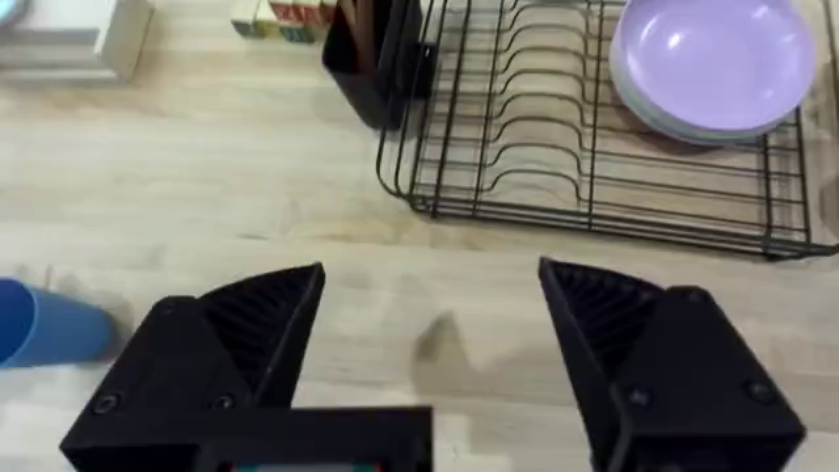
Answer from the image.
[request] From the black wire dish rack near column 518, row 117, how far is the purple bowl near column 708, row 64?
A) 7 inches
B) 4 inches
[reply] A
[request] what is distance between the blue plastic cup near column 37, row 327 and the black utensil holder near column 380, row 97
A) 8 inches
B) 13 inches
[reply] B
